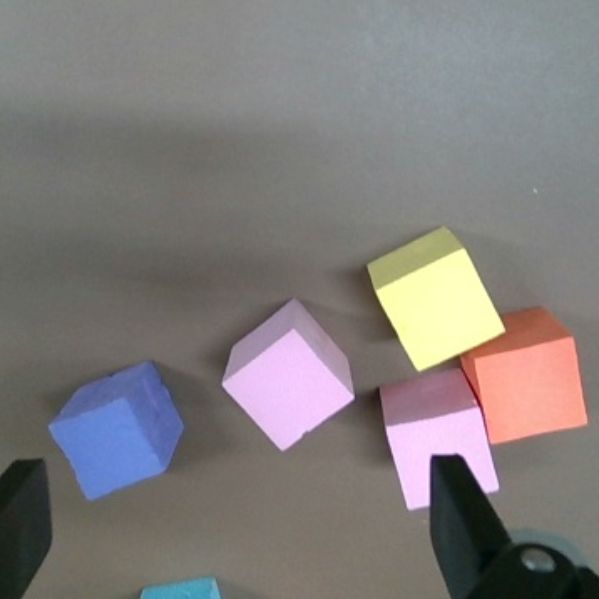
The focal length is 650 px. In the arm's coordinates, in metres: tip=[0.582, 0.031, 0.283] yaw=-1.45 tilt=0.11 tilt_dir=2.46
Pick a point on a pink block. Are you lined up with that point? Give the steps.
Pink block: at (434, 417)
Where the gripper would land: (297, 235)
Error right in the picture ≈ 0.087 m
Error up in the picture ≈ -0.103 m
Picture right, in the arm's axes = (cos(yaw), sin(yaw)) = (cos(-1.45), sin(-1.45)) = (0.121, -0.993)
Picture up, in the arm's axes = (-sin(yaw), cos(yaw)) = (0.993, 0.121)
Move = error right × picture right + error up × picture up = 0.087 × (0.121, -0.993) + (-0.103) × (0.993, 0.121) = (-0.092, -0.099) m
Target = tip + move = (0.582, 0.031) + (-0.092, -0.099) = (0.490, -0.068) m
Length of the move = √((-0.092)² + (-0.099)²) = 0.135 m
Lined up (within 0.02 m)? 0.135 ≥ 0.02, so no
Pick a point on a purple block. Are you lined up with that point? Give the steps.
Purple block: at (117, 430)
Where the gripper would land: (297, 235)
Error right in the picture ≈ -0.113 m
Error up in the picture ≈ -0.116 m
Picture right, in the arm's axes = (cos(yaw), sin(yaw)) = (cos(-1.45), sin(-1.45)) = (0.121, -0.993)
Picture up, in the arm's axes = (-sin(yaw), cos(yaw)) = (0.993, 0.121)
Move = error right × picture right + error up × picture up = -0.113 × (0.121, -0.993) + (-0.116) × (0.993, 0.121) = (-0.129, 0.098) m
Target = tip + move = (0.582, 0.031) + (-0.129, 0.098) = (0.453, 0.129) m
Length of the move = √((-0.129)² + 0.098²) = 0.162 m
Lined up (within 0.02 m)? 0.162 ≥ 0.02, so no
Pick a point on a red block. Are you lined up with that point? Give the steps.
Red block: at (522, 375)
Where the gripper would land: (297, 235)
Error right in the picture ≈ 0.140 m
Error up in the picture ≈ -0.074 m
Picture right, in the arm's axes = (cos(yaw), sin(yaw)) = (cos(-1.45), sin(-1.45)) = (0.121, -0.993)
Picture up, in the arm's axes = (-sin(yaw), cos(yaw)) = (0.993, 0.121)
Move = error right × picture right + error up × picture up = 0.140 × (0.121, -0.993) + (-0.074) × (0.993, 0.121) = (-0.057, -0.148) m
Target = tip + move = (0.582, 0.031) + (-0.057, -0.148) = (0.525, -0.117) m
Length of the move = √((-0.057)² + (-0.148)²) = 0.159 m
Lined up (within 0.02 m)? 0.159 ≥ 0.02, so no
